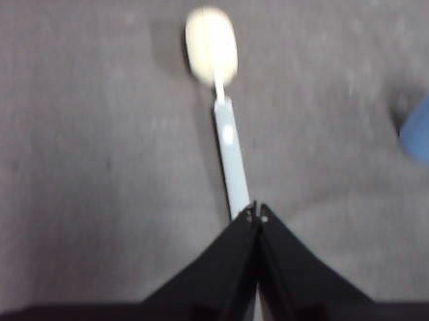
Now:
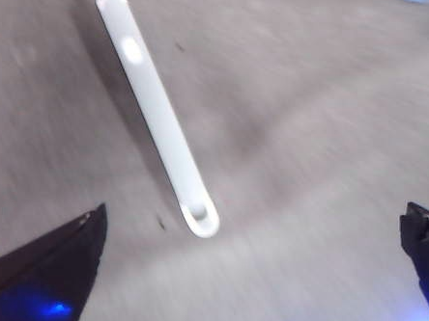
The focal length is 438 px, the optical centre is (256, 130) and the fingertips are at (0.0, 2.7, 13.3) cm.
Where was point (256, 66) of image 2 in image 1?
[302, 169]
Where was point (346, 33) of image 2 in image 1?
[368, 166]
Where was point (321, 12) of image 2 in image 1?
[353, 149]
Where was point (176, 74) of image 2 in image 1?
[250, 158]
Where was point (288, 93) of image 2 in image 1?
[321, 191]
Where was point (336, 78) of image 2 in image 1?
[357, 192]
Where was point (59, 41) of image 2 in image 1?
[182, 122]
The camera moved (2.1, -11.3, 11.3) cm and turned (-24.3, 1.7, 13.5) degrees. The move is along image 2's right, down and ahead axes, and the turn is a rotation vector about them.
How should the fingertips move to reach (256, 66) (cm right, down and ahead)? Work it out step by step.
Same point in image 1: (302, 169)
Lens distortion: small
Corrected for the turn = (302, 169) rotated by (24.3, -1.7, -13.5) degrees = (276, -32)
Shift in y = -32 − 66 = -98 px
Pixels from centre = -32 − 130 = -162 px
Depth = (focal length × move down − pixels from centre × move ahead) / shift = (438 × (-11.3) − (-162) × 11.3) / (-98) = (-4949.4 − (-1830.6)) / (-98) = -3118.8 / (-98) = 31.8 cm
Right of the camera = (x − centre x) × depth / focal length = (256 − 256) × 31.8 / 438 = 0.0 cm
Down from the camera = (y − centre y) × depth / focal length = (66 − 130) × 31.8 / 438 = -4.6 cm
Offset = (right, down, depth) − fingertips = (0.0, -4.6, 31.8) − (0.0, 2.7, 13.3) = (0.0, -7.3, 18.5) cm
Would the fingertips close on that exact spot? no
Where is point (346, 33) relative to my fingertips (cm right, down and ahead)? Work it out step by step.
Same point in image 1: (368, 166)
Lens distortion: small
Corrected for the turn = (368, 166) rotated by (24.3, -1.7, -13.5) degrees = (344, -52)
Shift in y = -52 − 33 = -85 px
Pixels from centre = -52 − 130 = -182 px
Depth = (focal length × move down − pixels from centre × move ahead) / shift = (438 × (-11.3) − (-182) × 11.3) / (-85) = (-4949.4 − (-2056.6)) / (-85) = -2892.8 / (-85) = 34.0 cm
Right of the camera = (x − centre x) × depth / focal length = (346 − 256) × 34.0 / 438 = 7.0 cm
Down from the camera = (y − centre y) × depth / focal length = (33 − 130) × 34.0 / 438 = -7.5 cm
Offset = (right, down, depth) − fingertips = (7.0, -7.5, 34.0) − (0.0, 2.7, 13.3) = (7.0, -10.2, 20.7) cm
Would the fingertips close on that exact spot? no
